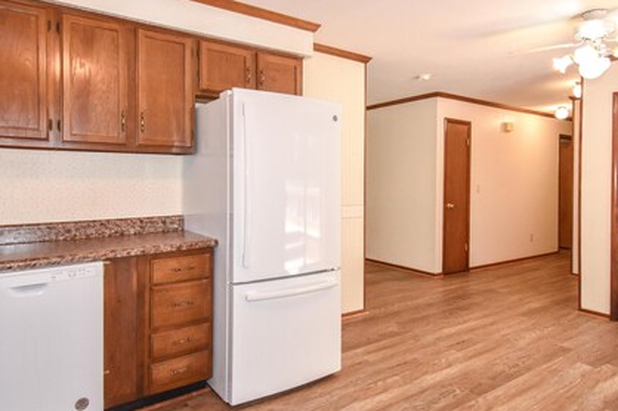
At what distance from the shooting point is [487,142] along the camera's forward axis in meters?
6.13

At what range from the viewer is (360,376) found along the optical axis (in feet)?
9.58

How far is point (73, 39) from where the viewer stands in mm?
2329

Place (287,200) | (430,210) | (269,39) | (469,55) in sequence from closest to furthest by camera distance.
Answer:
1. (287,200)
2. (269,39)
3. (469,55)
4. (430,210)

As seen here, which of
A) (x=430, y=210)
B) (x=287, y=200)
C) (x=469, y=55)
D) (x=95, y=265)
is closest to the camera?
(x=95, y=265)

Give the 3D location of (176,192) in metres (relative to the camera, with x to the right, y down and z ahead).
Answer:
(-0.96, -0.10, 3.04)

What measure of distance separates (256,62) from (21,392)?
2352 millimetres

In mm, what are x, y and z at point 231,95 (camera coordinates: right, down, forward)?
(-440, -628, 2349)

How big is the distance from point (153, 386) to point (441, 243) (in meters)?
4.17

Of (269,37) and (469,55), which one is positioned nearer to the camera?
(269,37)

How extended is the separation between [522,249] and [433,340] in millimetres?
4010

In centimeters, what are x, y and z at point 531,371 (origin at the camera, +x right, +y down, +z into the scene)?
(154, 114, 300)

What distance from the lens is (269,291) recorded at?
2.51 metres

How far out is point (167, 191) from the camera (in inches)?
118

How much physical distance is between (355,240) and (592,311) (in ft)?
7.91

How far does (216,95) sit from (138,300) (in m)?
1.41

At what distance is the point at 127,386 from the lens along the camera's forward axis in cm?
235

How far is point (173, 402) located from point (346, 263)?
2001 millimetres

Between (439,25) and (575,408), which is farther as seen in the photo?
(439,25)

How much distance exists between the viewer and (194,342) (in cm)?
256

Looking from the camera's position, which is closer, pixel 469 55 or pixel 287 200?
pixel 287 200

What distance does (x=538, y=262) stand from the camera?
263 inches

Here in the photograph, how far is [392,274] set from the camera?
5.84 m
